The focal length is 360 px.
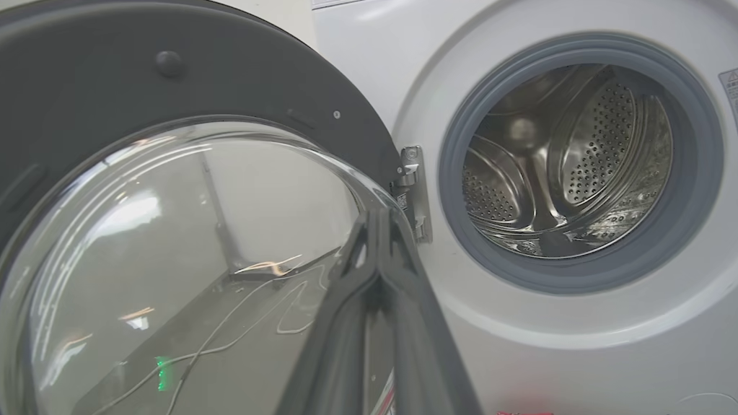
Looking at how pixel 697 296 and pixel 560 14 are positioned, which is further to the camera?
pixel 697 296

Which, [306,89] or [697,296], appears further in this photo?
[697,296]

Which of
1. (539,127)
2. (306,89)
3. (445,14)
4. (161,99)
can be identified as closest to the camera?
(161,99)

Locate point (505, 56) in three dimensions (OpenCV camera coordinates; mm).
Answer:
(159, -177, 398)

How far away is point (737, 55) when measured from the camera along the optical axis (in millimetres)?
334

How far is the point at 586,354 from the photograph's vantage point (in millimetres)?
491

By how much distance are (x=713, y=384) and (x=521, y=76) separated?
52.6 cm

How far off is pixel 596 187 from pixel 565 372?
0.452m

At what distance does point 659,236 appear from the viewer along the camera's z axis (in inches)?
17.09

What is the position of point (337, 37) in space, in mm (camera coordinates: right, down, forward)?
(-39, -204, 420)

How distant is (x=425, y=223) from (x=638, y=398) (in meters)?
0.422

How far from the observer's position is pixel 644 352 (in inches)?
18.45

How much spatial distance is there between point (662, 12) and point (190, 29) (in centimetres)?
45.2

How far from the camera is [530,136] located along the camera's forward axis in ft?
2.524

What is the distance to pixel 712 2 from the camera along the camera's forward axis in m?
0.316

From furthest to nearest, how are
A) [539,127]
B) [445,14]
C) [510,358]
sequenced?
[539,127], [510,358], [445,14]

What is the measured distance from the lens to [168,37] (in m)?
0.234

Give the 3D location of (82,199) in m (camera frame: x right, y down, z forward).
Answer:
(-0.160, -0.004, 0.205)

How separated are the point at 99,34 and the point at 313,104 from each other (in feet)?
0.512

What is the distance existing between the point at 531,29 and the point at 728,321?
46.2 centimetres

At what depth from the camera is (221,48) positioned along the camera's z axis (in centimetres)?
25.8

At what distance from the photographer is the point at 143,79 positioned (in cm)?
22.7

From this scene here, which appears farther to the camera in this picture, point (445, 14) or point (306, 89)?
point (445, 14)
